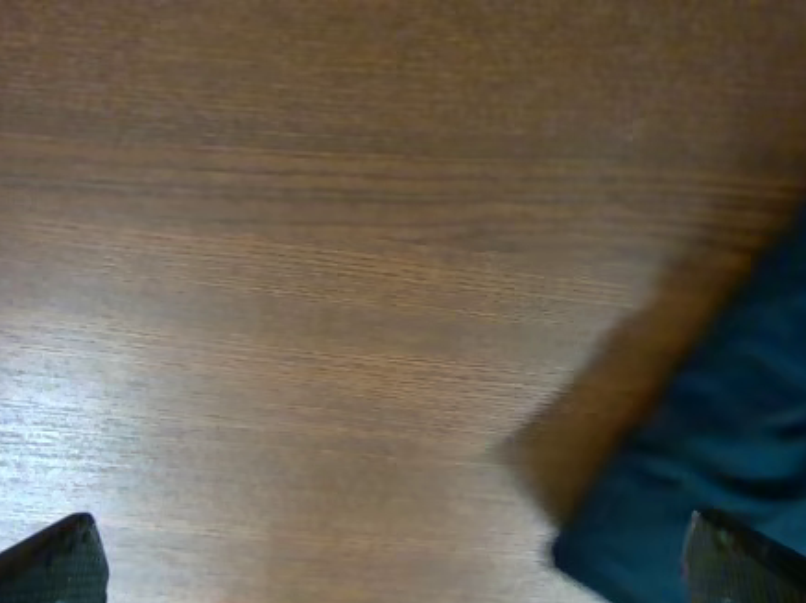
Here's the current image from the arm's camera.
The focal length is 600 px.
Report fingertip-to-cloth seen at (788, 439) range. Use a full sentence.
Answer:
The cloth seen at (788, 439) sits 256 mm from the gripper's fingertips.
